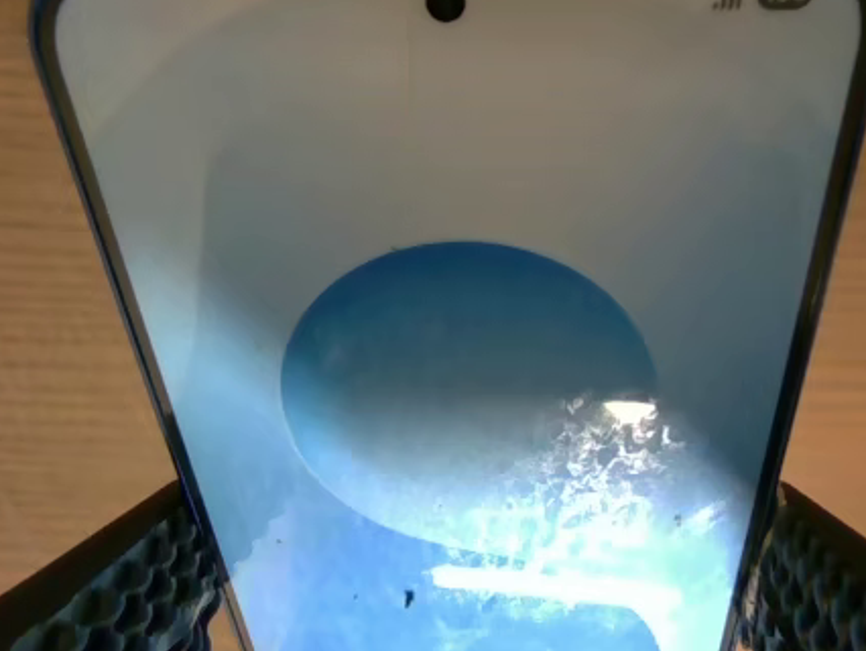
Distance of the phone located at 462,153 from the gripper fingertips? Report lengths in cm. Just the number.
5.5
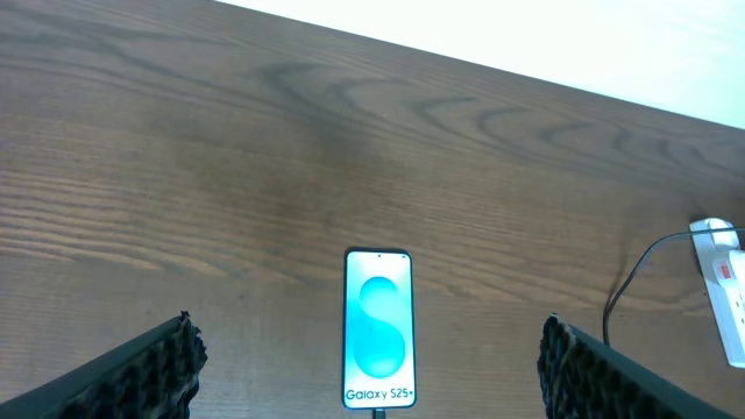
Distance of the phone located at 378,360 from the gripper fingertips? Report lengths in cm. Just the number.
31.5
